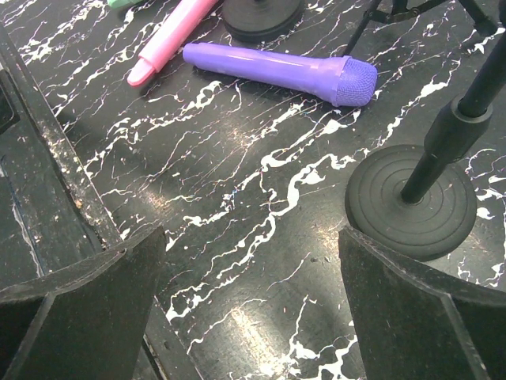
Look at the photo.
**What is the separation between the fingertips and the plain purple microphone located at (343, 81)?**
Roughly 221 mm.

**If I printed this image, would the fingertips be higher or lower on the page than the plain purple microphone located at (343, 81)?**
Lower.

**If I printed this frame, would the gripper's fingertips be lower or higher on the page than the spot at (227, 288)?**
Higher.

